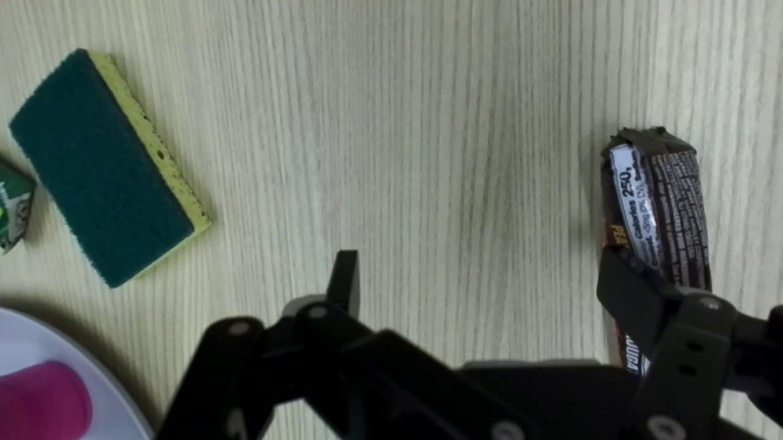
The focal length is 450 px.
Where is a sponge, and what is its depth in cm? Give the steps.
Position in the image: (101, 171)
Edges: (48, 75), (161, 259)
Size in the image = √((161 - 48)² + (259 - 75)²) = 216 px
Physical size ≈ 11.3 cm
Distance = focal length · physical size / size in the image = 450 · 11.3 / 216 = 23.5 cm
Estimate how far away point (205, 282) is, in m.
0.248
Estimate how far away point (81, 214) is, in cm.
24.1
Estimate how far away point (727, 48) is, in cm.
16.3
